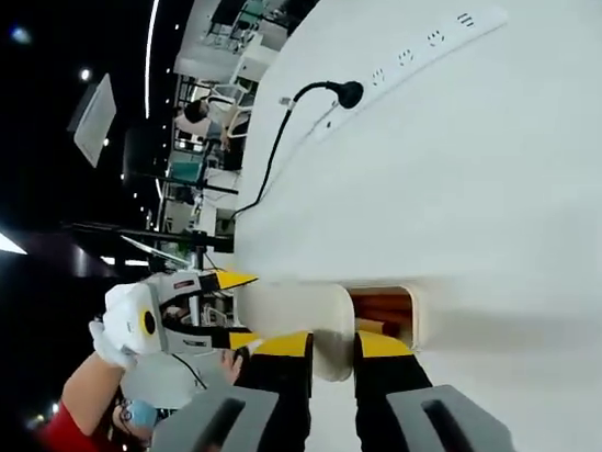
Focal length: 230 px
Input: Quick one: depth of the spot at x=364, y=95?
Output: About 218 millimeters.
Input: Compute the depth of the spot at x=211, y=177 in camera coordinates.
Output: It's roughly 2137 millimeters from the lens.
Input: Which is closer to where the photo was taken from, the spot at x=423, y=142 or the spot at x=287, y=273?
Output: The spot at x=423, y=142 sits closer.
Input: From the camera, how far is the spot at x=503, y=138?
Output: It's roughly 92 millimeters from the lens.
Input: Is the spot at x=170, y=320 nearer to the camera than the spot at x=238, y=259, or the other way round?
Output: The spot at x=170, y=320.
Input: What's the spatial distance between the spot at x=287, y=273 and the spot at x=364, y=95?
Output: Estimated: 249 millimeters.
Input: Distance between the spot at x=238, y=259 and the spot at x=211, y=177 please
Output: Straight line: 1800 millimeters.
